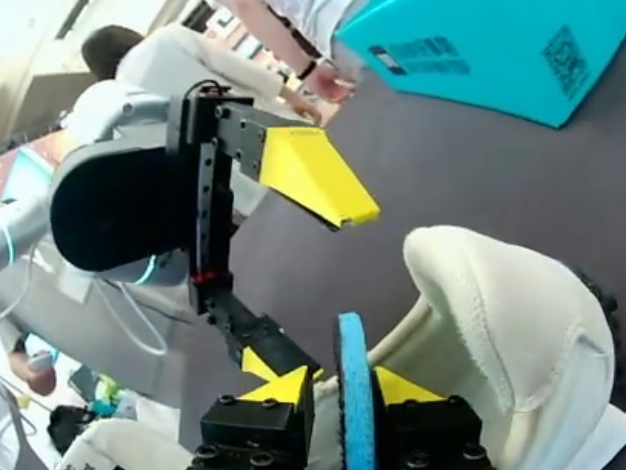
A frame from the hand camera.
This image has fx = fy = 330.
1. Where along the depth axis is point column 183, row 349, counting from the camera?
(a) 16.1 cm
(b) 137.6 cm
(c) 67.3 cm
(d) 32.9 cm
c
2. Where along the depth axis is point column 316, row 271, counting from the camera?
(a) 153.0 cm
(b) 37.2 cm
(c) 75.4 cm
b
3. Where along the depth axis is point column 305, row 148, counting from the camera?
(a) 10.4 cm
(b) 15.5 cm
a
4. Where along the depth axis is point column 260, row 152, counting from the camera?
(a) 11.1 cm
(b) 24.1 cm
a
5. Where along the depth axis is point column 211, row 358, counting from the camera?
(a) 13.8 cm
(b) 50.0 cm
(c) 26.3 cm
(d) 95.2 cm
b
